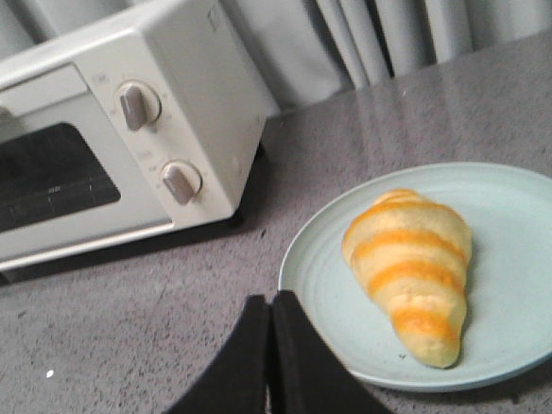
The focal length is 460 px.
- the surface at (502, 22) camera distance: 58.1 cm
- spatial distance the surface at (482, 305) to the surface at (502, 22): 44.3 cm
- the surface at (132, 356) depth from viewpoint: 35.5 cm
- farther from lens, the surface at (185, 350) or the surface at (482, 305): the surface at (185, 350)
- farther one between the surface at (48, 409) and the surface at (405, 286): the surface at (48, 409)
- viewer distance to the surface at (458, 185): 36.3 cm
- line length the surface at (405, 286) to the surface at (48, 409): 27.0 cm
